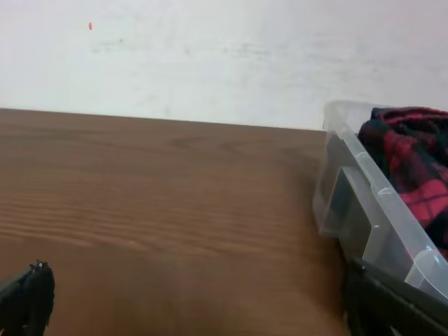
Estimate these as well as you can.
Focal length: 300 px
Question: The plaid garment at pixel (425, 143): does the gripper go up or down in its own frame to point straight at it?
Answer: Down

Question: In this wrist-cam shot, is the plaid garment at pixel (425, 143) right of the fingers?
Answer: Yes

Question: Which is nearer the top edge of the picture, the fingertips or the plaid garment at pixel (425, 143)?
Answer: The plaid garment at pixel (425, 143)

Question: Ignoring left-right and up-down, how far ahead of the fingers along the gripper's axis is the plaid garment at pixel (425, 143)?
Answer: 170 millimetres

